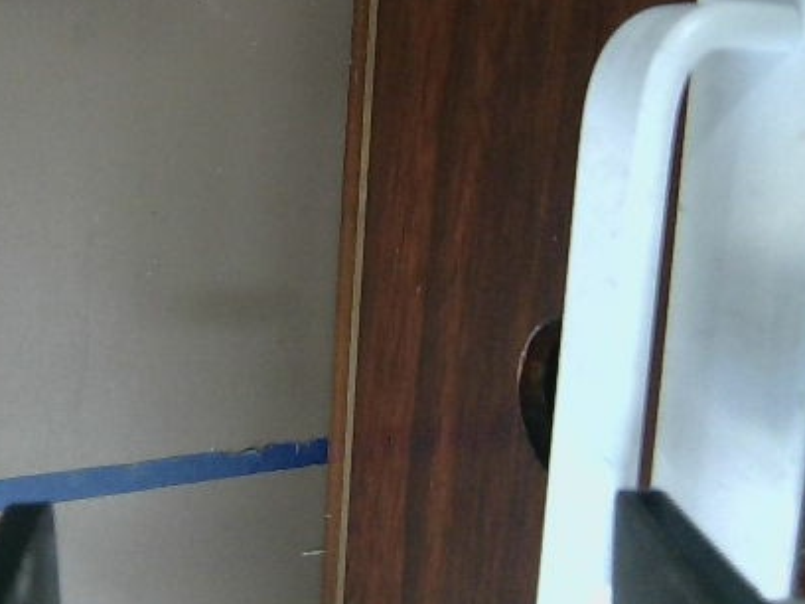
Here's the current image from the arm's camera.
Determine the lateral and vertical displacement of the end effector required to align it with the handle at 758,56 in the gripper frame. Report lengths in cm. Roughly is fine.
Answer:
7 right / 8 up
